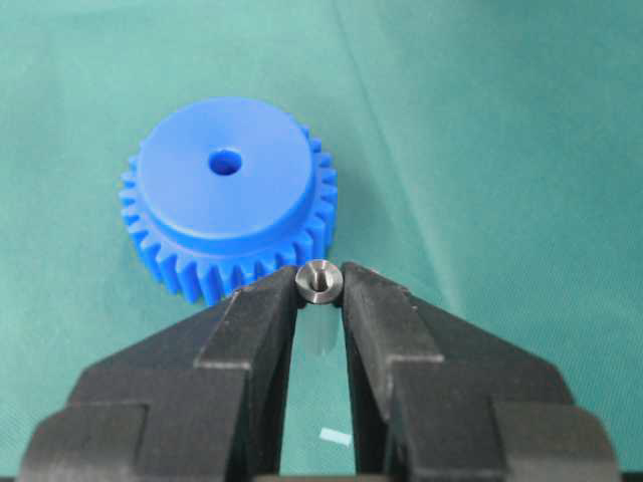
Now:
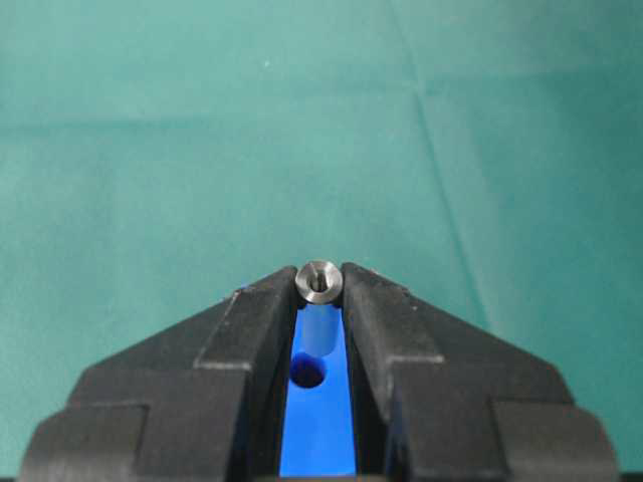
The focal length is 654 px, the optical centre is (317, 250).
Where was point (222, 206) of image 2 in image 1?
[158, 76]
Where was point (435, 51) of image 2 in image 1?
out of view
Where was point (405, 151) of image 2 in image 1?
[318, 26]
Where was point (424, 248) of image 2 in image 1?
[335, 100]
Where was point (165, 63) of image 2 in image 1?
out of view
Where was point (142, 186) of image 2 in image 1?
[86, 63]
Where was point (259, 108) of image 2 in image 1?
out of view
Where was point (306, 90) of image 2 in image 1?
out of view
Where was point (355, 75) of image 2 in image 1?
out of view
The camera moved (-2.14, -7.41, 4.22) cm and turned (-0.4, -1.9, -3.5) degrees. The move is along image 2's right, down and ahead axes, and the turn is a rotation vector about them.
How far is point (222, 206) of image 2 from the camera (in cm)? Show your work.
Same point in image 1: (158, 76)
Lens distortion: small
Corrected for the turn = (158, 76) rotated by (0.4, 1.9, 3.5) degrees = (191, 64)
Disparity in y = 64 - 206 = -142 px
Pixels from centre = 64 - 250 = -186 px
Depth = (focal length · move down - pixels from centre · move ahead) / disparity = (654 · (-7.41) - (-186) · 4.22) / (-142) = (-4846.14 - (-784.92)) / (-142) = -4061.22 / (-142) = 28.6 cm
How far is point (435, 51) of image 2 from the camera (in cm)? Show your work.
Same point in image 1: out of view, so can't triangulate
Estimated depth ≈ 33.0 cm
